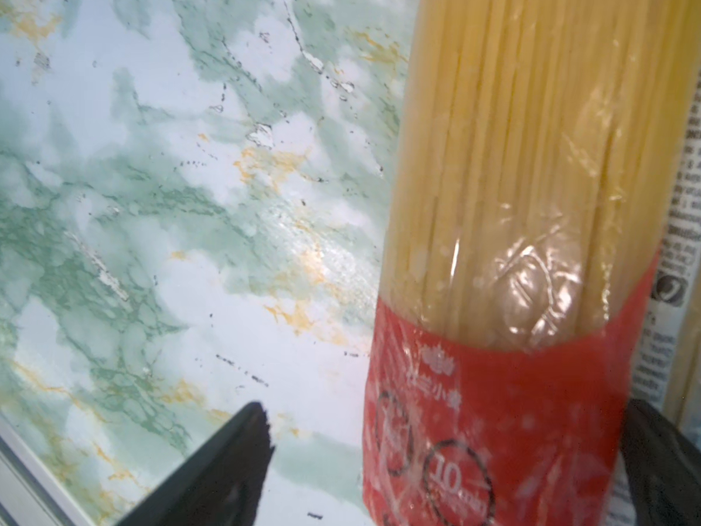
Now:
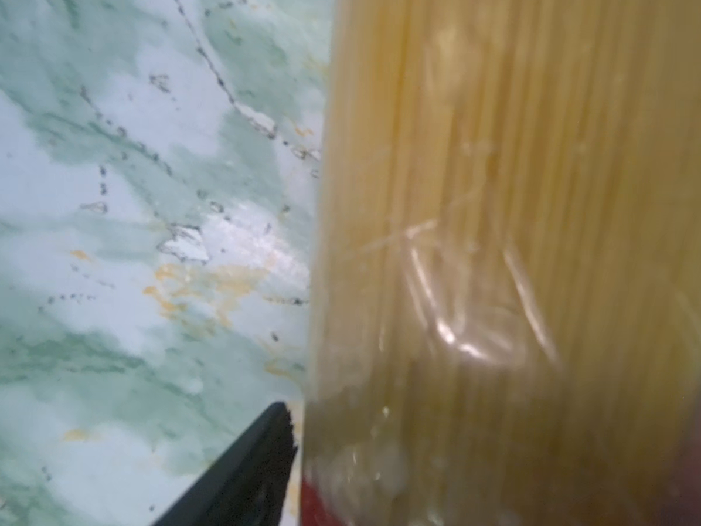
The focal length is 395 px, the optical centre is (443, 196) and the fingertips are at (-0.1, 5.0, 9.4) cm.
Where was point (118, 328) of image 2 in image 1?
[215, 186]
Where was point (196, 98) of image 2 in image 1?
[282, 47]
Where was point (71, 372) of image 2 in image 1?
[183, 212]
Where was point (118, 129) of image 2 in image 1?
[237, 62]
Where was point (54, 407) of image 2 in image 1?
[169, 235]
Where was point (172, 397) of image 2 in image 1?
[237, 236]
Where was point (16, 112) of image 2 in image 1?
[186, 49]
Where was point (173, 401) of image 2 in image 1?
[237, 240]
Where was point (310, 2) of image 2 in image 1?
out of view
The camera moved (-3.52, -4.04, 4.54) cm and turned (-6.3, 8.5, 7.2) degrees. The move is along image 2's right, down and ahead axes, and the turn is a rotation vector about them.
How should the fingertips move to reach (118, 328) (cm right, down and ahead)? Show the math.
Same point in image 1: (215, 186)
Lens distortion: small
Corrected for the turn = (215, 186) rotated by (6.3, -8.5, -7.2) degrees = (125, 175)
Disparity in y = 175 - 328 = -153 px
Pixels from centre = 175 - 196 = -21 px
Depth = (focal length * move down - pixels from centre * move ahead) / disparity = (395 * (-4.04) - (-21) * 4.54) / (-153) = (-1595.8 - (-95.34)) / (-153) = -1500.46 / (-153) = 9.8 cm
Right of the camera ~ -8.2 cm
Down from the camera ~ 3.1 cm
From the fingertips = (right, down, depth) - fingertips = (-8.2, 3.1, 9.8) - (-0.1, 5.0, 9.4) = (-8.1, -1.9, 0.4) cm
Would the fingertips close on that exact spot? no
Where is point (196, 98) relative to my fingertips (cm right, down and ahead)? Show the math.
Same point in image 1: (282, 47)
Lens distortion: small, but non-square pixels can throw off triangulation
Depth by eye ~ 9.2 cm
Right of the camera ~ -5.9 cm
Down from the camera ~ -2.2 cm
From the fingertips = (right, down, depth) - fingertips = (-5.9, -2.2, 9.2) - (-0.1, 5.0, 9.4) = (-5.8, -7.2, -0.2) cm
Would the fingertips close on that exact spot? no
